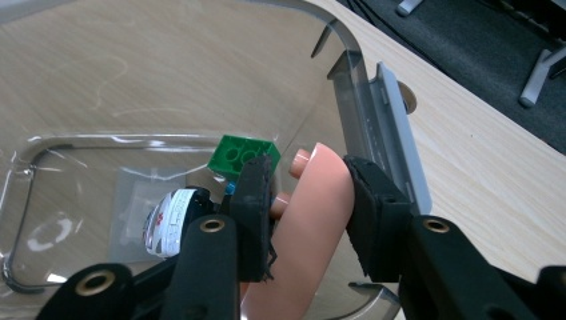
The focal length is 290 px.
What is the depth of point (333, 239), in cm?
8.7
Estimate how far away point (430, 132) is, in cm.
31.9
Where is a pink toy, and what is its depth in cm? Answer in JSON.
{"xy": [315, 216], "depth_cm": 8.8}
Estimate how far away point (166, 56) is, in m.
0.28
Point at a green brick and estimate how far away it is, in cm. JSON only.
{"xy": [238, 150], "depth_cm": 22.9}
